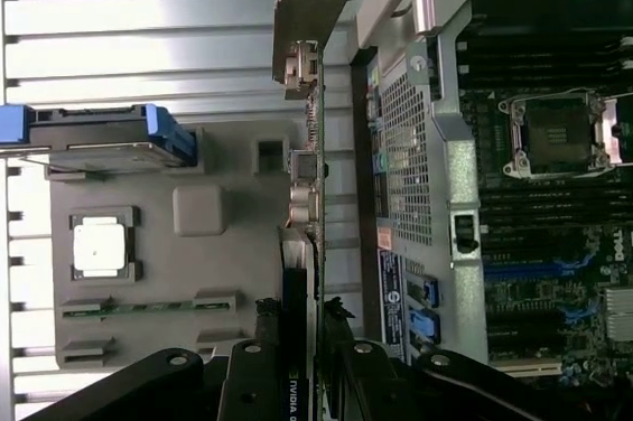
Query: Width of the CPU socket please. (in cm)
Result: Approx. 8 centimetres.
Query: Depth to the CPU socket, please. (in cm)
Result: Approx. 39 centimetres.
